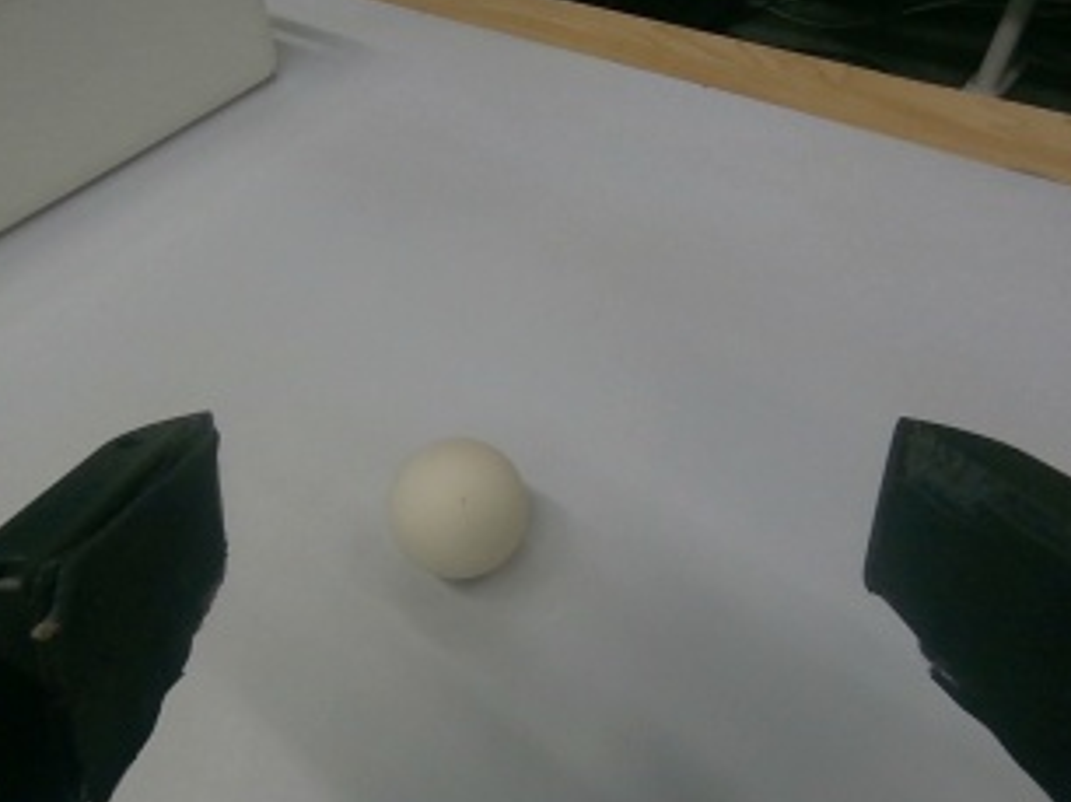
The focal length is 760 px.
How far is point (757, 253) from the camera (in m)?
0.310
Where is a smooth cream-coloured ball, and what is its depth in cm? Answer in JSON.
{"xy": [460, 499], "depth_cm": 20.2}
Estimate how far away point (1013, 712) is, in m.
0.071
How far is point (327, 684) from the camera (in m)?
0.210
